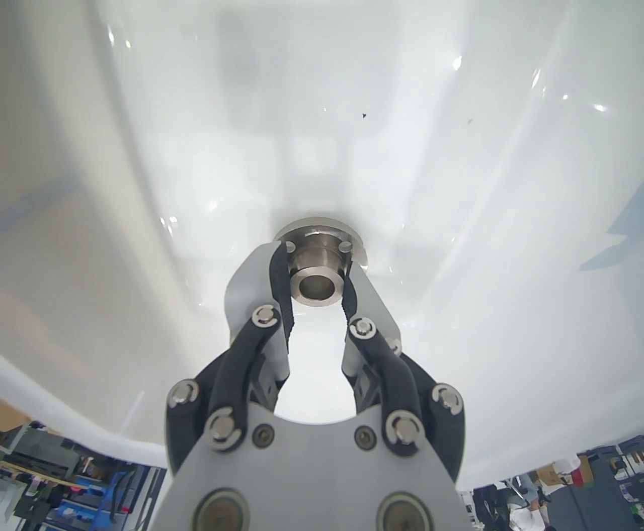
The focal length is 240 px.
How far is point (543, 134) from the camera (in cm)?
9.8
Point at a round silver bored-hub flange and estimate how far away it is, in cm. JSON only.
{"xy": [323, 246], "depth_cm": 12.6}
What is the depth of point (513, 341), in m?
0.195
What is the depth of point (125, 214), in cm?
13.1
